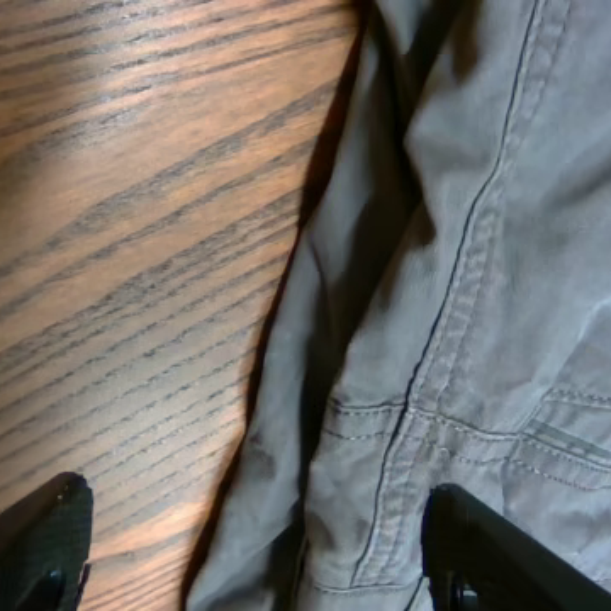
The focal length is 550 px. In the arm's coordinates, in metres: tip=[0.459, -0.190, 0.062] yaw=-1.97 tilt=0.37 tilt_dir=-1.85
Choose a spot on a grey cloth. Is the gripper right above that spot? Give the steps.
Grey cloth: at (537, 347)
Going straight down, the gripper lands at: (170, 338)
Gap right in the picture ≈ 0.090 m
Gap up in the picture ≈ 0.001 m
Picture right, in the arm's axes = (cos(yaw), sin(yaw)) = (cos(-1.97), sin(-1.97)) = (-0.389, -0.921)
Picture up, in the arm's axes = (-sin(yaw), cos(yaw)) = (0.921, -0.389)
Move = gap right × picture right + gap up × picture up = 0.090 × (-0.389, -0.921) + 0.001 × (0.921, -0.389) = (-0.034, -0.083) m
New position = tip + move = (0.459, -0.190) + (-0.034, -0.083) = (0.425, -0.273) m
Length of the move = √((-0.034)² + (-0.083)²) = 0.090 m
Lined up (within 0.02 m)? 0.090 ≥ 0.02, so no
